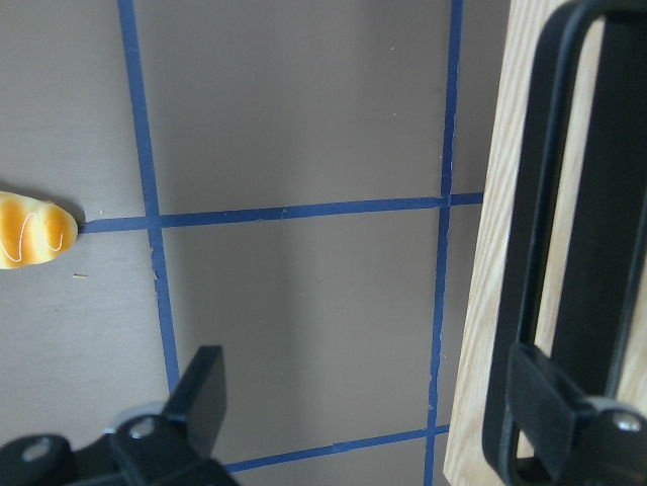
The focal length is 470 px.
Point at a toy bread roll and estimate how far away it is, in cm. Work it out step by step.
Pixel: (36, 230)
Endpoints: (38, 200), (38, 262)
Size in the image = 262 - 200 = 62 px
Real size ≈ 4.2 cm
Depth = focal length × real size / size in the image = 470 × 4.2 / 62 = 31.8 cm
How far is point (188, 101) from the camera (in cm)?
33.8
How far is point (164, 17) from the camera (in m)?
0.320
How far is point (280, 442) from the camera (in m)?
0.440
